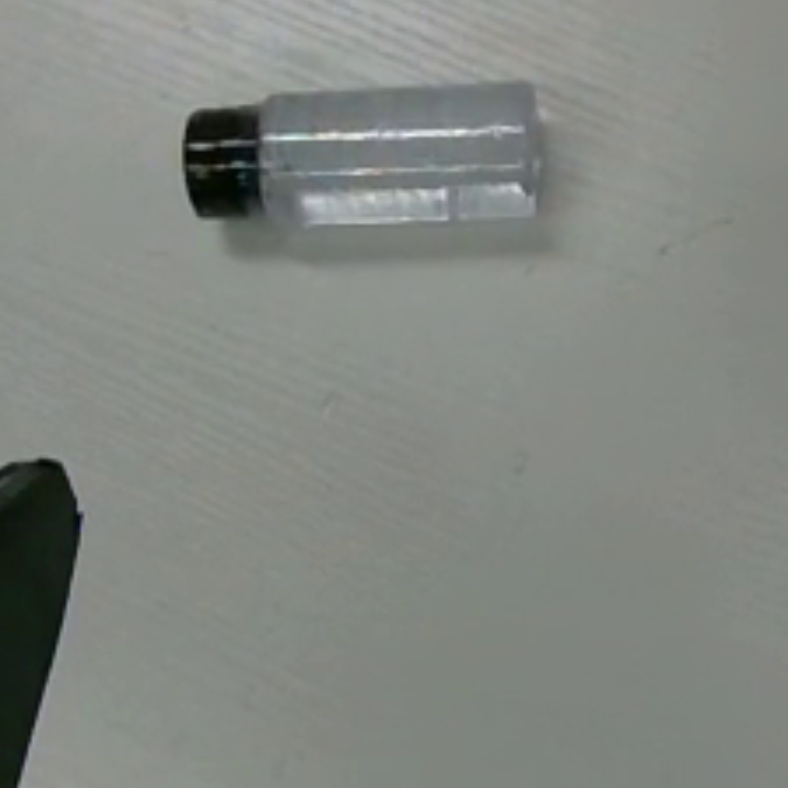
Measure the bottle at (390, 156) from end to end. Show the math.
Physical size ≈ 9.1 cm
Endpoints: (183, 166), (540, 149)
Apparent size = √((540 - 183)² + (166 - 149)²) = 357 px
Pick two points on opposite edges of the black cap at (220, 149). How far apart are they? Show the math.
Physical size ≈ 2.8 cm
Endpoints: (219, 111), (223, 219)
Apparent size = √((223 - 219)² + (219 - 111)²) = 108 px
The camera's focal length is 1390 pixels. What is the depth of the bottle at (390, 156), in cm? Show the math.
Depth = focal length × physical size / apparent size = 1390 × 9.1 / 357 = 35.4 cm
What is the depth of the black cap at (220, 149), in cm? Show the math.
Depth = focal length × physical size / apparent size = 1390 × 2.8 / 108 = 36.0 cm
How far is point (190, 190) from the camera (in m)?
0.354
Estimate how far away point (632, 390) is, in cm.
36.0
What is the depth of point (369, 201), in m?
0.352
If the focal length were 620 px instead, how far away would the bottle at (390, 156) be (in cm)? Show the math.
Depth = focal length × physical size / apparent size = 620 × 9.1 / 357 = 15.8 cm
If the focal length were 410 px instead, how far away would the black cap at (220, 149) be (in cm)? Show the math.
Depth = focal length × physical size / apparent size = 410 × 2.8 / 108 = 10.6 cm
